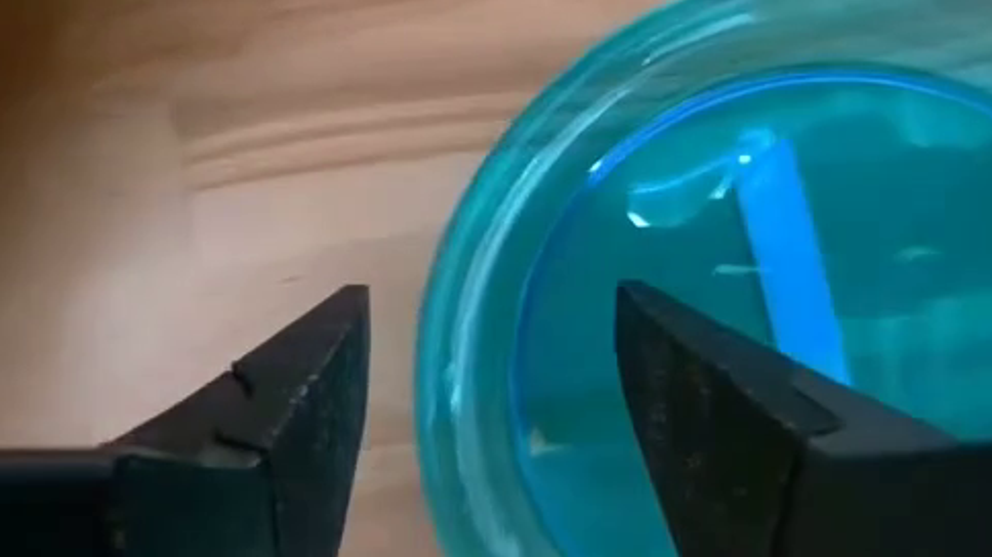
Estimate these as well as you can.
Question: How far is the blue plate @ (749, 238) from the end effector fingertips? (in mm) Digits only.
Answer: 57

